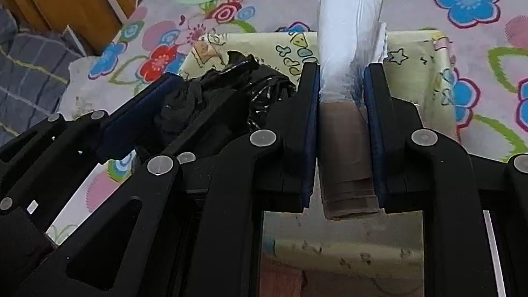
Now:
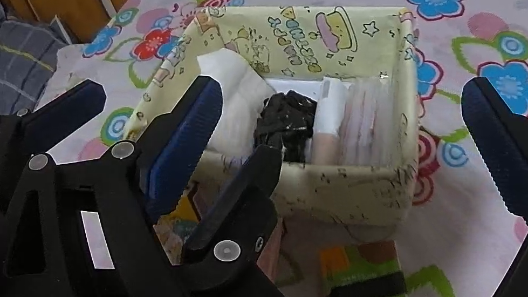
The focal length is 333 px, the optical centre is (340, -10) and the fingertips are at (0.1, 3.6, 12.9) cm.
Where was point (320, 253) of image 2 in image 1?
out of view
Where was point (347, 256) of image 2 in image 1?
out of view
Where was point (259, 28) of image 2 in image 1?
[267, 57]
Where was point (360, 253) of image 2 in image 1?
out of view
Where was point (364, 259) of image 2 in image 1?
out of view
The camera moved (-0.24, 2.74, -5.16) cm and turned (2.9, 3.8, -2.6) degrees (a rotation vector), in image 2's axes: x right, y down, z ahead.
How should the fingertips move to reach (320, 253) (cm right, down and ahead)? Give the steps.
Match in image 1: out of view, so can't triangulate
Depth by eye ≈ 17.2 cm
Right of the camera ≈ -1.4 cm
Down from the camera ≈ 17.7 cm
Offset = (right, down, depth) - fingertips = (-1.4, 17.7, 17.2) - (0.1, 3.6, 12.9) = (-1.5, 14.1, 4.3) cm
Would closing now pinch that exact spot? no
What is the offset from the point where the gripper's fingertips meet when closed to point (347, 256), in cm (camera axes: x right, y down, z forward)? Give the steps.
Match in image 1: out of view, so can't triangulate
Depth by eye ≈ 16.9 cm
Right of the camera ≈ 0.4 cm
Down from the camera ≈ 17.7 cm
Offset = (right, down, depth) - fingertips = (0.4, 17.7, 16.9) - (0.1, 3.6, 12.9) = (0.3, 14.1, 4.0) cm
Would closing now pinch that exact spot? no
